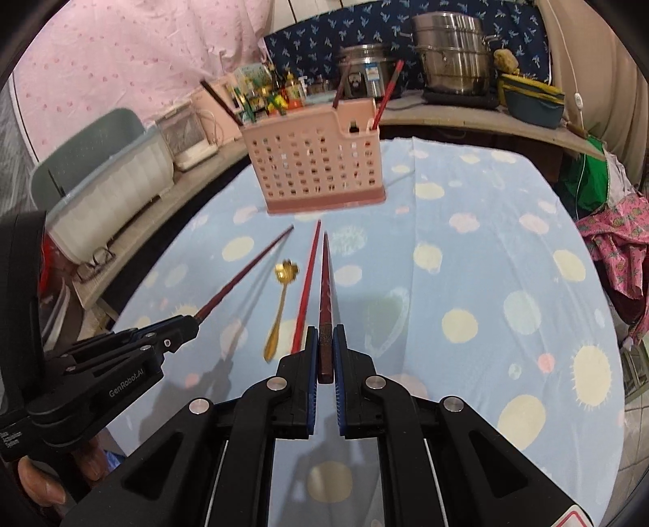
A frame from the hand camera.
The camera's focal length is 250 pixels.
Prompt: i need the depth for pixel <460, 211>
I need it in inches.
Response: 11.8 inches

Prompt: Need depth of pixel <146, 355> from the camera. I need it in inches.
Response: 3.9 inches

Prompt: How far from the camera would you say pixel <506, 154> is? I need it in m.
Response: 0.400 meters

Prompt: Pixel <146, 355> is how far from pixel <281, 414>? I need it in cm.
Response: 8.4 centimeters

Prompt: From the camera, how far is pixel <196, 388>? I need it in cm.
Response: 21.2 centimeters

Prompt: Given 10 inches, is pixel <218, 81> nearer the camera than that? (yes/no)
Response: no

